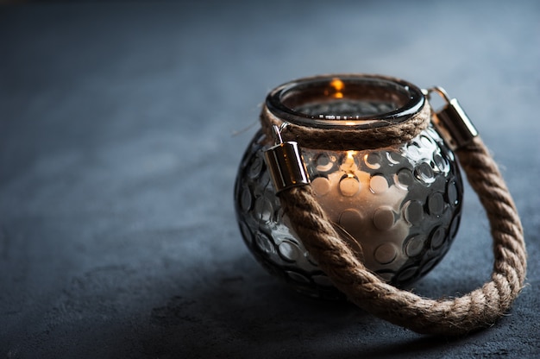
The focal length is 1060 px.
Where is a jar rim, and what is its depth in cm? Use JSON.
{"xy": [342, 93], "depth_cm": 59.3}
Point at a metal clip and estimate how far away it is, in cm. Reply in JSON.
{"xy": [285, 163], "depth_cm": 50.7}
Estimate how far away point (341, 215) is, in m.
0.523
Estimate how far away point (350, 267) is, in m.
0.501
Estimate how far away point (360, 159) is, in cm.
53.1
